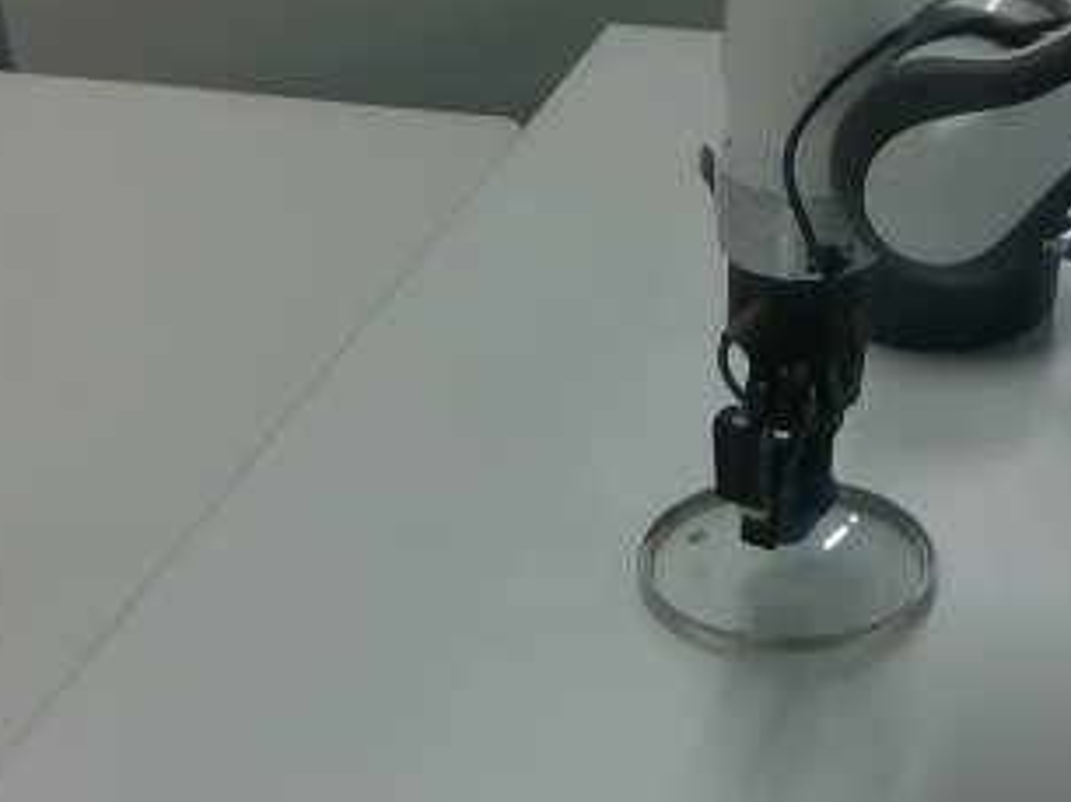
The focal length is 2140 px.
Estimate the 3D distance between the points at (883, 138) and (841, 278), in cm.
17.4
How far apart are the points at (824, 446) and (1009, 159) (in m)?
0.327
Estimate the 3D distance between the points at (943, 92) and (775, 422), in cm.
26.5
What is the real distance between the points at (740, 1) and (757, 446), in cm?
22.8
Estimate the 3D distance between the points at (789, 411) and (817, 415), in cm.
7.5
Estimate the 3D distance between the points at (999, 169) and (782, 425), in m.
0.260
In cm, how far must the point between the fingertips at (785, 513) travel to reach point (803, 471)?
3.2
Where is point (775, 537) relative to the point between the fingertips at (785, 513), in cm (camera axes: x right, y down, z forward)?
-1.1, 1.5, -3.4
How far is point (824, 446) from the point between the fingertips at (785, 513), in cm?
4.3
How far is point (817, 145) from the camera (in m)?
1.016
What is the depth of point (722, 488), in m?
1.137
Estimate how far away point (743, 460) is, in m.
1.113
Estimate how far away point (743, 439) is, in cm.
110.3
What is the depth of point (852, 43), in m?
0.981
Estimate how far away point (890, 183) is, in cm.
91.3
